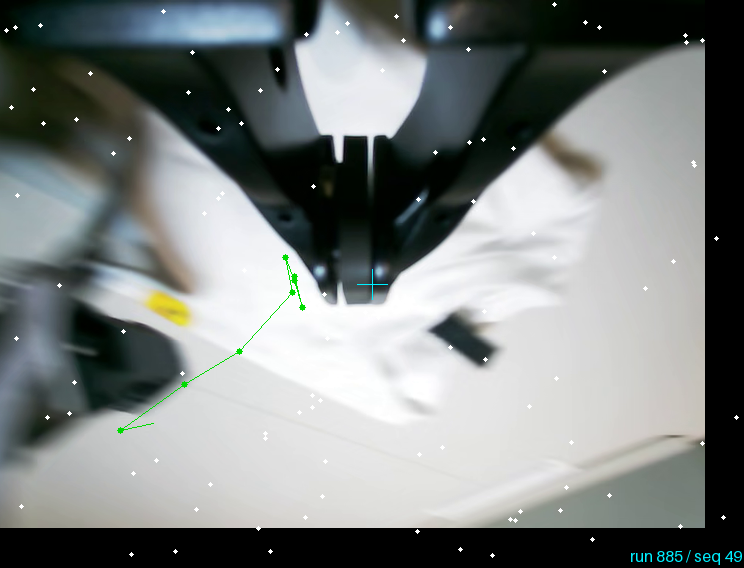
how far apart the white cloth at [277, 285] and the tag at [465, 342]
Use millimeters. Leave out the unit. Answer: 142
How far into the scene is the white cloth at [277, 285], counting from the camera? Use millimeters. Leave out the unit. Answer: 247
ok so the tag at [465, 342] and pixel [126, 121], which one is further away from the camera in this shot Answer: tag at [465, 342]
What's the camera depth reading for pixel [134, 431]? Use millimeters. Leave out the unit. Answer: 325
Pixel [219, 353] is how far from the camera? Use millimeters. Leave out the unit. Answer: 279
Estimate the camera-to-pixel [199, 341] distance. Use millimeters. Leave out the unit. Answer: 270
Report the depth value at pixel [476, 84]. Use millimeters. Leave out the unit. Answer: 62
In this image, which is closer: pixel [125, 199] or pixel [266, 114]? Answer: pixel [266, 114]
